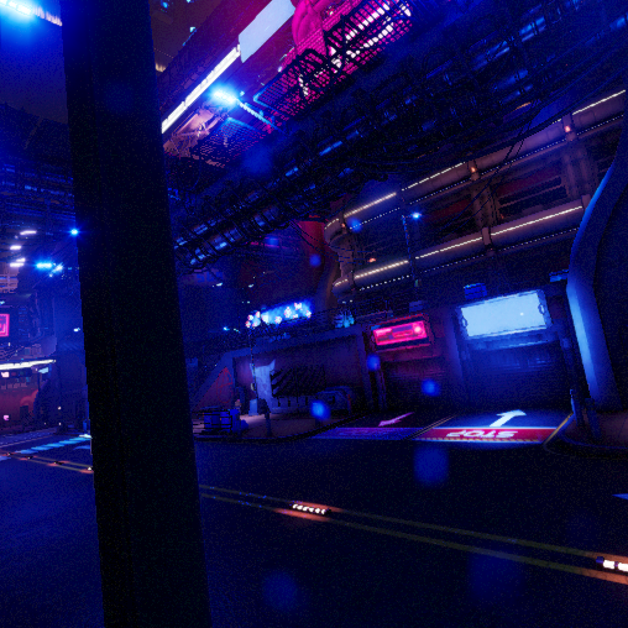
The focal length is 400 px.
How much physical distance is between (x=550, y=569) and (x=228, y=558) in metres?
5.37

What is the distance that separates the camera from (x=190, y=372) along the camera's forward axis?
44585 mm

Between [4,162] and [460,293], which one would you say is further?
[4,162]

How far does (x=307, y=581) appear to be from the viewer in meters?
6.22

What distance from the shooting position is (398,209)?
26294 mm

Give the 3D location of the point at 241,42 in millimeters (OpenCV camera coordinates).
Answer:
(-8677, -33288, 48296)

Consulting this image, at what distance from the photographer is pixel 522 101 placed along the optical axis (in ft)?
38.2

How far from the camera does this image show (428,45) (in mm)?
11778

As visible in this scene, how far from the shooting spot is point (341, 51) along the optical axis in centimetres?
1207

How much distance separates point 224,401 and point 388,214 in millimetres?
18661

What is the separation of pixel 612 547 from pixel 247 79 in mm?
57530

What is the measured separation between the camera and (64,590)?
7455 mm

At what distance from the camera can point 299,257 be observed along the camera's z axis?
4283cm

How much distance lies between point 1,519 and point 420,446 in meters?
13.1

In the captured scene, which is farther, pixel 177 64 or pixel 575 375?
pixel 177 64

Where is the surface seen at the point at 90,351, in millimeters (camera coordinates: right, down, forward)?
(-578, 97, 1081)

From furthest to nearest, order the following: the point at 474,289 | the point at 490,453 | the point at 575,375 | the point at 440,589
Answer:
the point at 474,289 > the point at 575,375 > the point at 490,453 > the point at 440,589

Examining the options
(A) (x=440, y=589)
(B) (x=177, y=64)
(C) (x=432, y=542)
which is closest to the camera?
(A) (x=440, y=589)

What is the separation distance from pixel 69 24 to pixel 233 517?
10115 mm

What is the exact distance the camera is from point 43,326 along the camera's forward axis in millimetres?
36181

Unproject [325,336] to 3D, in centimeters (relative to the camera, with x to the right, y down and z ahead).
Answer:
(79, 134, 2370)

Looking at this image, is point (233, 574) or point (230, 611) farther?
point (233, 574)

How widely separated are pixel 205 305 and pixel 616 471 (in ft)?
142
